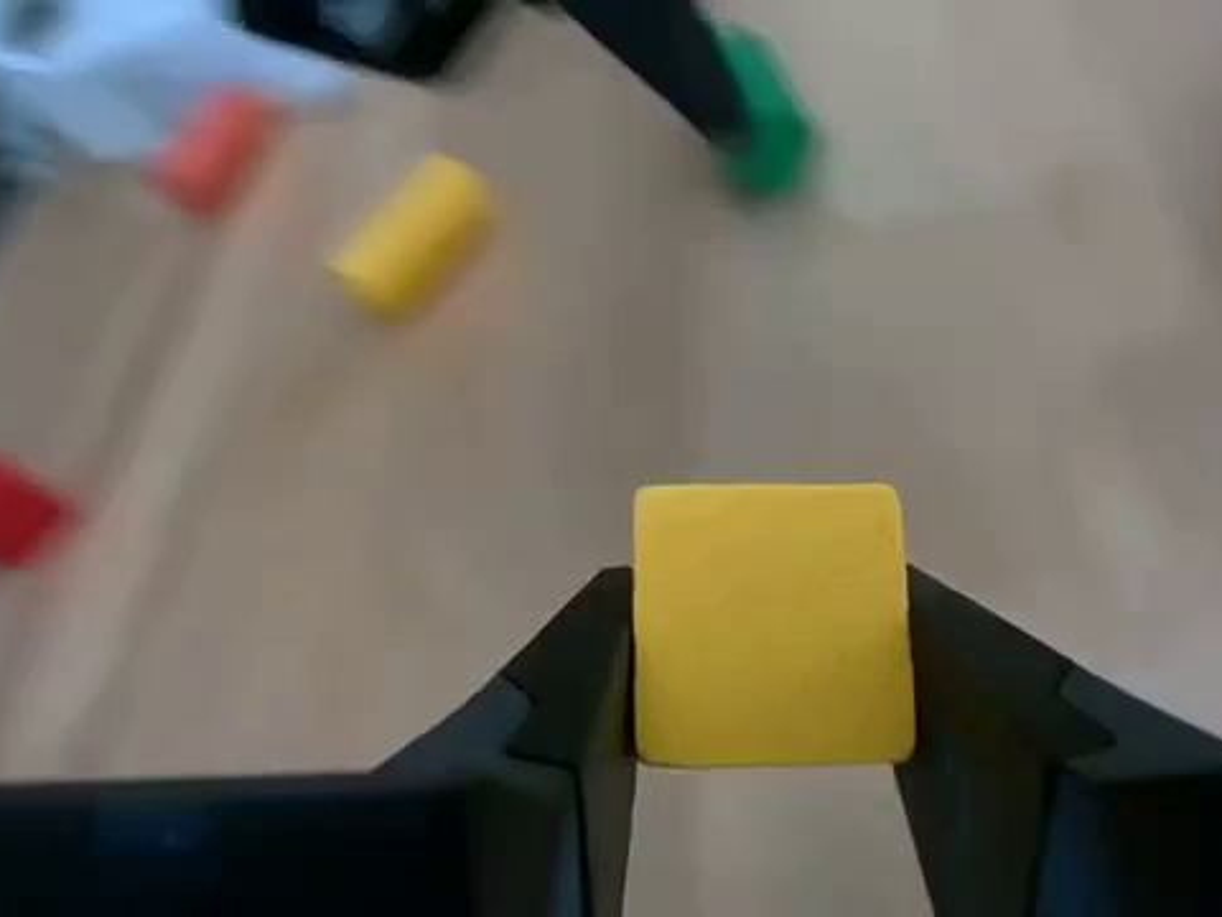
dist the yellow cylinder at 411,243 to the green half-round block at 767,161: 13 cm
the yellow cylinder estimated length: 7 cm
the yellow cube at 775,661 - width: 3 cm
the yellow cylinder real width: 3 cm
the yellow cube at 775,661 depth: 9 cm
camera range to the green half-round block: 27 cm
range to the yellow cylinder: 30 cm
